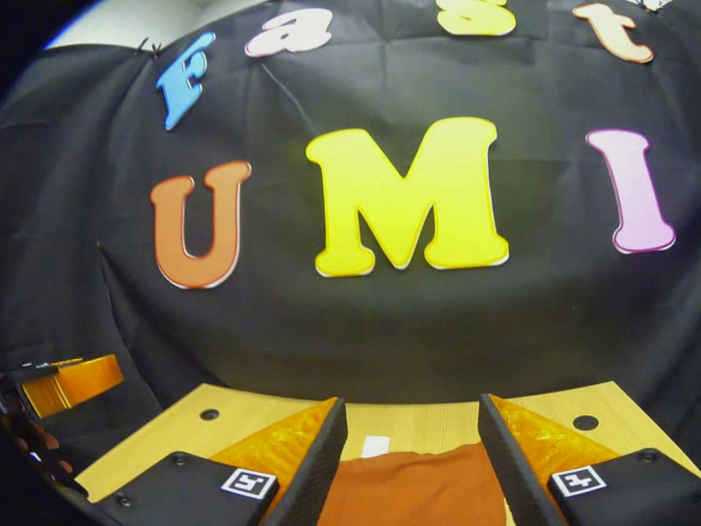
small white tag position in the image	column 375, row 445
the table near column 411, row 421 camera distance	578 mm.
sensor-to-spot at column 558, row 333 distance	477 mm.
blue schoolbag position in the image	Not in frame.
